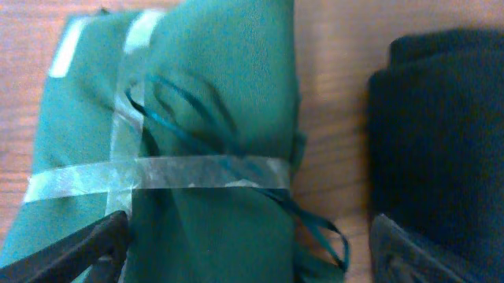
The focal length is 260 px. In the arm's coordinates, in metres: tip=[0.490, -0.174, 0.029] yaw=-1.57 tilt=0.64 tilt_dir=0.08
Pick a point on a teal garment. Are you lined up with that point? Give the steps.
Teal garment: pixel (213, 234)
Spot straight below the gripper: (249, 234)
Error right in the picture ≈ -0.013 m
Error up in the picture ≈ 0.000 m
Picture right, in the arm's axes = (cos(yaw), sin(yaw)) = (cos(-1.57), sin(-1.57)) = (0.001, -1.000)
Picture up, in the arm's axes = (-sin(yaw), cos(yaw)) = (1.000, 0.001)
Move = error right · picture right + error up · picture up = -0.013 · (0.001, -1.000) + 0.000 · (1.000, 0.001) = (0.000, 0.013) m
Goal = tip + move = (0.490, -0.174) + (0.000, 0.013) = (0.490, -0.161) m
Distance to move = √(0.000² + 0.013²) = 0.013 m
Lined up (within 0.02 m)? 0.013 < 0.02, so yes
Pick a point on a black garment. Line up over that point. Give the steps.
Black garment: pixel (436, 93)
Spot straight below the gripper: (249, 234)
Error right in the picture ≈ 0.079 m
Error up in the picture ≈ 0.057 m
Picture right, in the arm's axes = (cos(yaw), sin(yaw)) = (cos(-1.57), sin(-1.57)) = (0.001, -1.000)
Picture up, in the arm's axes = (-sin(yaw), cos(yaw)) = (1.000, 0.001)
Move = error right · picture right + error up · picture up = 0.079 · (0.001, -1.000) + 0.057 · (1.000, 0.001) = (0.057, -0.079) m
Goal = tip + move = (0.490, -0.174) + (0.057, -0.079) = (0.547, -0.253) m
Distance to move = √(0.057² + (-0.079)²) = 0.097 m
Already lined up (within 0.02 m)? 0.097 ≥ 0.02, so no
